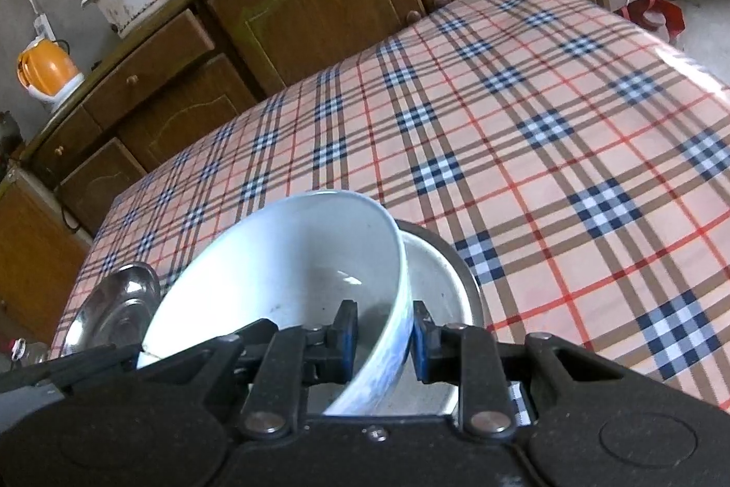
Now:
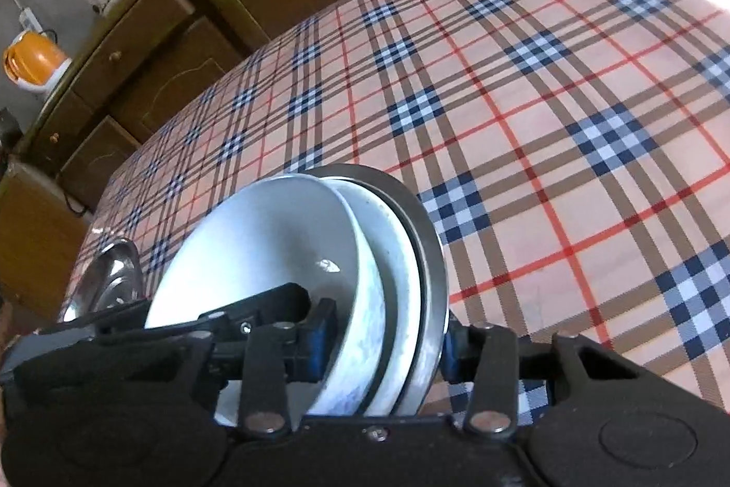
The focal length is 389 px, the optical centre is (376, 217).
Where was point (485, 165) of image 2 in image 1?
[500, 226]
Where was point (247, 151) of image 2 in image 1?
[271, 194]
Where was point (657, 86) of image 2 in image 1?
[645, 165]
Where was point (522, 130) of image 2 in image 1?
[531, 197]
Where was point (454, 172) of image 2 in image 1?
[474, 230]
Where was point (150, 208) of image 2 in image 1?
[164, 236]
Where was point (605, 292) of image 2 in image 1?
[596, 329]
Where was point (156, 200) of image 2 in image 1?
[171, 228]
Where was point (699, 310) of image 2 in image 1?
[671, 343]
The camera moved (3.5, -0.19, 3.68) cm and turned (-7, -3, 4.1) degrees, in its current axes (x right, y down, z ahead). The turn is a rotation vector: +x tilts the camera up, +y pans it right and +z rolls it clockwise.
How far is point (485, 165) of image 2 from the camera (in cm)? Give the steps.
In image 1: (500, 226)
Lens distortion: small
Corrected for the turn = (500, 226) rotated by (7, 3, -4.1) degrees = (522, 168)
Disparity in x = 522 - 485 = 37 px
Pixels from centre = 522 - 376 = 146 px
Depth = (focal length · move right - pixels from centre · move ahead) / disparity = (389 · 3.5 - 146 · 3.68) / 37 = (1361.5 - 537.28) / 37 = 824.22 / 37 = 22.3 cm
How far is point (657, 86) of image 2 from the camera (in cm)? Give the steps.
In image 1: (645, 165)
Lens distortion: too large to triangulate
Estimated depth ≈ 17.4 cm
